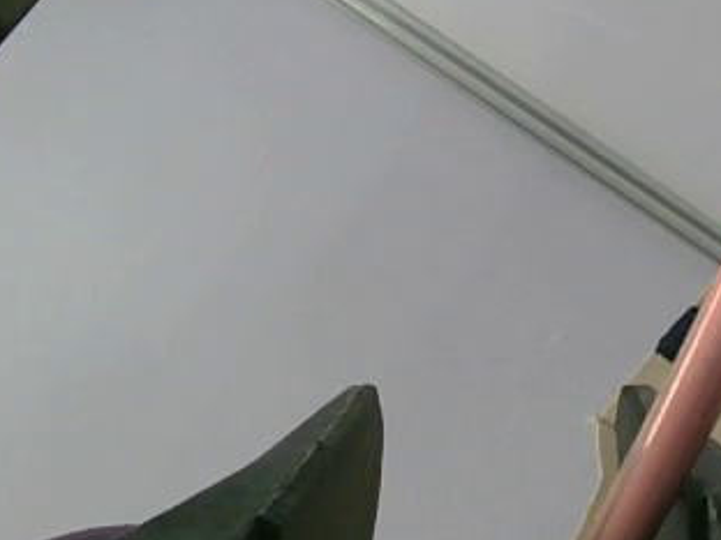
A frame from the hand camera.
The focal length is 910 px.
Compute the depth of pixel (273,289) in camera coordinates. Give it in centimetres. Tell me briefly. Around 94.8 centimetres.
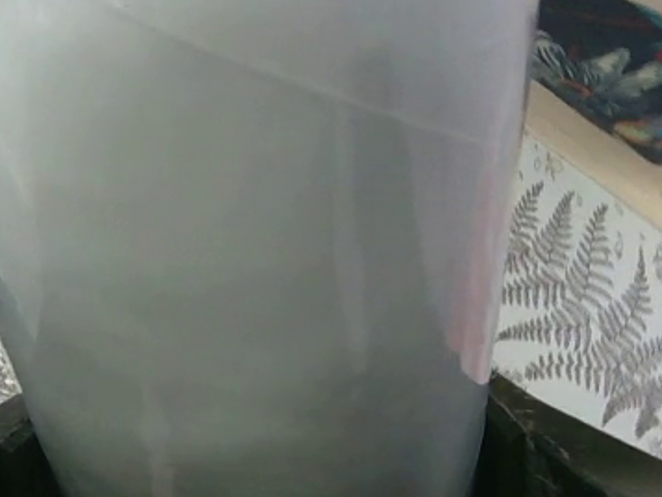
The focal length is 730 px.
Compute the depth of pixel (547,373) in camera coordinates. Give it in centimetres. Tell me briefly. Around 36.0 centimetres.
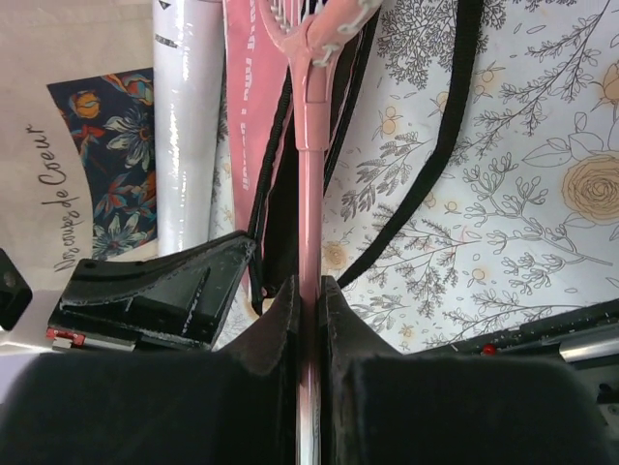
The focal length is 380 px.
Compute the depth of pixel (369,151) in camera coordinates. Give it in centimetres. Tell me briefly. Around 30.7 centimetres.
